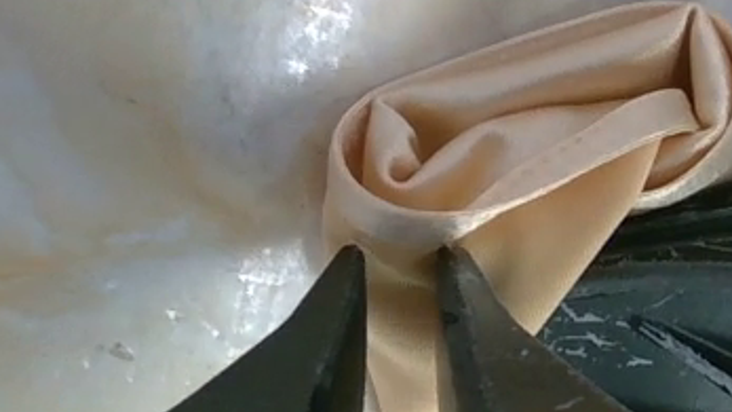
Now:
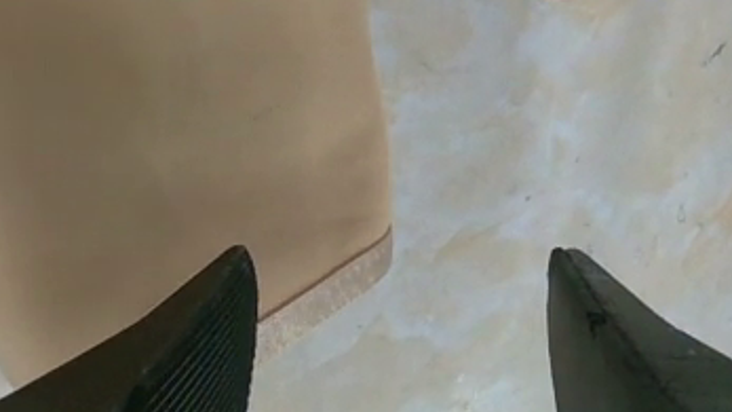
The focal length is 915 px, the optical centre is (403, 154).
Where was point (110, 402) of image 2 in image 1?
on the gripper
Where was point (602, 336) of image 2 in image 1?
on the gripper
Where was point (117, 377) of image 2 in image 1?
on the gripper
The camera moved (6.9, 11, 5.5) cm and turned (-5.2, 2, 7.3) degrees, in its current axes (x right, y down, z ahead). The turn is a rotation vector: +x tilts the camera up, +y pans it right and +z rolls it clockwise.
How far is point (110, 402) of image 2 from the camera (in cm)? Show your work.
Same point in image 1: it moves with the camera, so can't triangulate
Depth: about 8.5 cm
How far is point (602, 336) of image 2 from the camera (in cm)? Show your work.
Same point in image 1: it moves with the camera, so can't triangulate
Depth: about 10.6 cm
